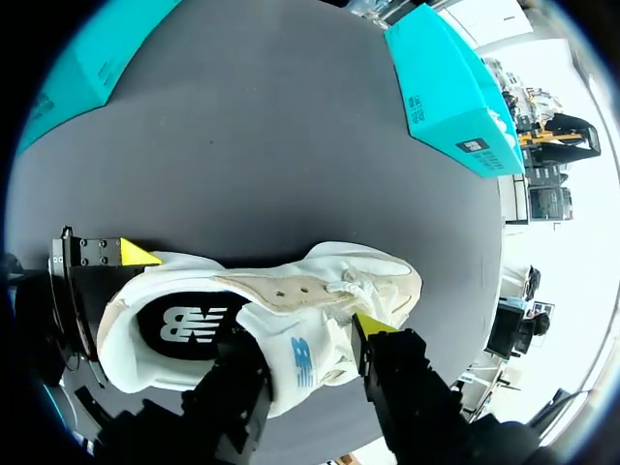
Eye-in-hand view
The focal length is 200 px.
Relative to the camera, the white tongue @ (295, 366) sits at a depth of 8.4 centimeters.
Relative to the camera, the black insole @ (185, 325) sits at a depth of 12.0 centimeters.
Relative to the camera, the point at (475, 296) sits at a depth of 42.1 centimeters.
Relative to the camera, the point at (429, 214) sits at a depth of 29.6 centimeters.
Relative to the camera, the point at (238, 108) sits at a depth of 16.5 centimeters.
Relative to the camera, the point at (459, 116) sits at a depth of 19.0 centimeters.
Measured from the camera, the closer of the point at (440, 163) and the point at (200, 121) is the point at (200, 121).
